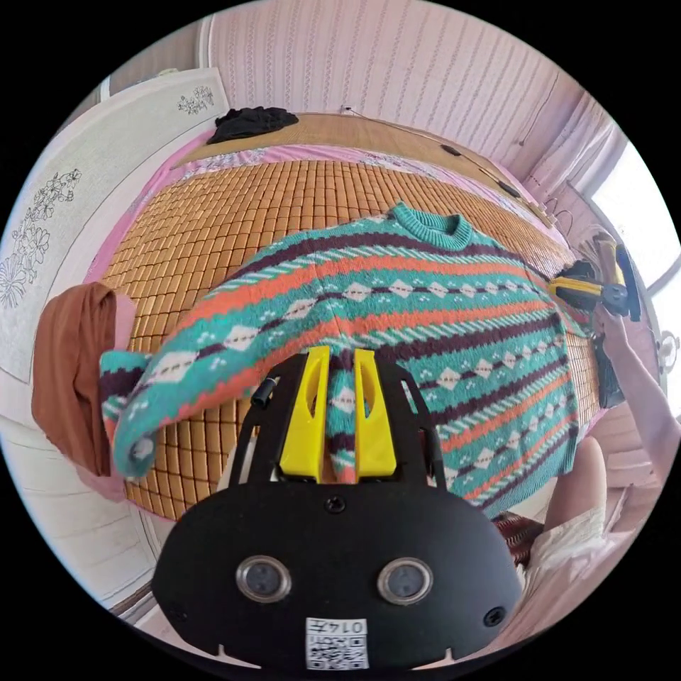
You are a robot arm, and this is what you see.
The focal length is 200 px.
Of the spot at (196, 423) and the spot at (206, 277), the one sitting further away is the spot at (206, 277).
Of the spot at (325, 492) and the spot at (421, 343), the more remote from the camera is the spot at (421, 343).
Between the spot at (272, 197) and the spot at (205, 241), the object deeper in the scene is the spot at (272, 197).
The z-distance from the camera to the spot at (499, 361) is 26.5 centimetres.
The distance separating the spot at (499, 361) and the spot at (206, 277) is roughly 49.5 centimetres.
